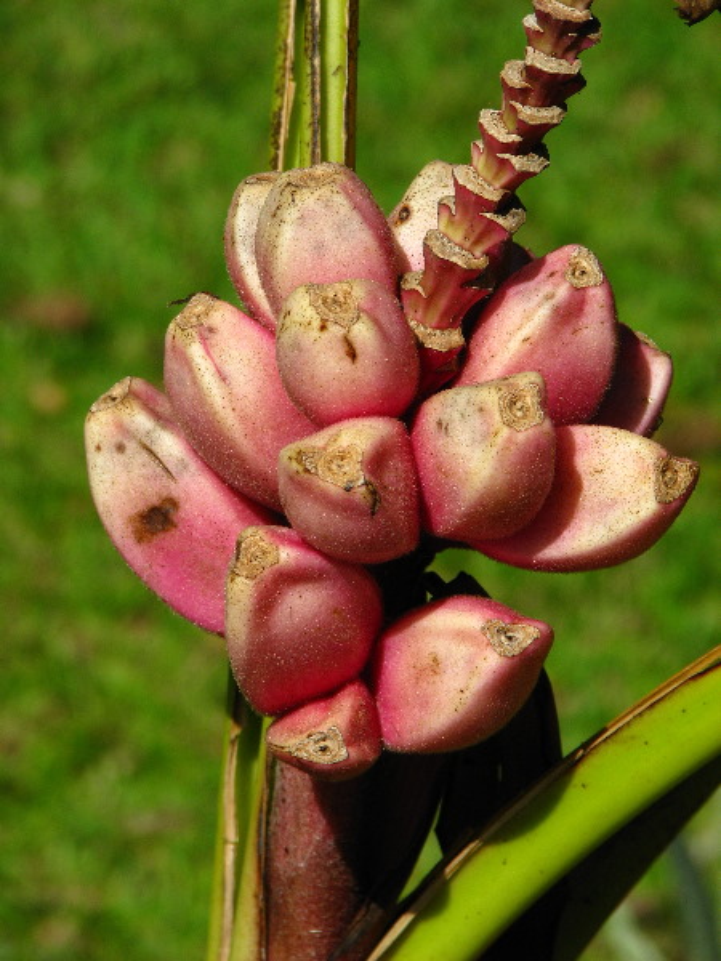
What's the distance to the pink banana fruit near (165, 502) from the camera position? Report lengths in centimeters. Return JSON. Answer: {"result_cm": 47.0}
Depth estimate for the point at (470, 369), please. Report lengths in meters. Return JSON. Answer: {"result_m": 0.457}
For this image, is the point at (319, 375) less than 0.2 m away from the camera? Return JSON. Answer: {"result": false}
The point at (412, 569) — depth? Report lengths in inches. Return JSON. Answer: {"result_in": 18.3}
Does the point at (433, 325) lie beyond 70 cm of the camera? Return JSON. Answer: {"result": false}
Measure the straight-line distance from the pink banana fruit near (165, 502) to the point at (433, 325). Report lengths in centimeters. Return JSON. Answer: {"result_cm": 7.4}
